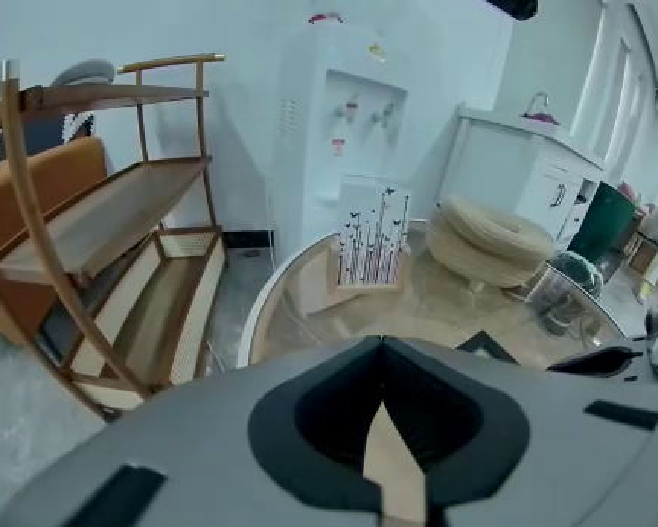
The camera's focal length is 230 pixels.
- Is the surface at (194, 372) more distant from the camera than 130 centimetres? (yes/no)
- no
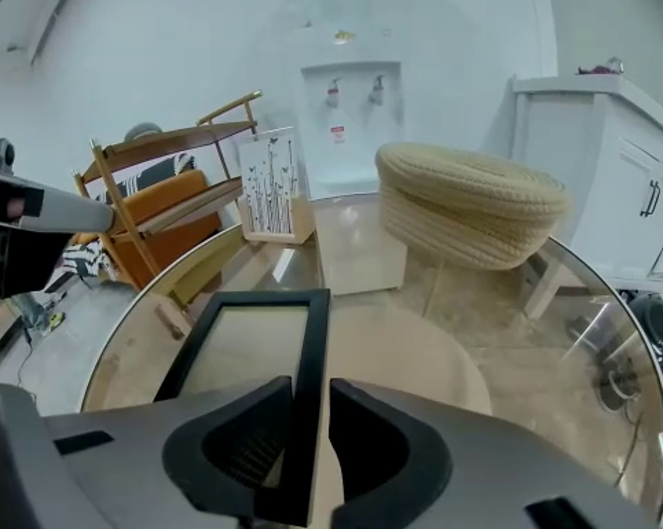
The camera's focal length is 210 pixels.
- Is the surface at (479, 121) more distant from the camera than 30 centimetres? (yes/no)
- yes
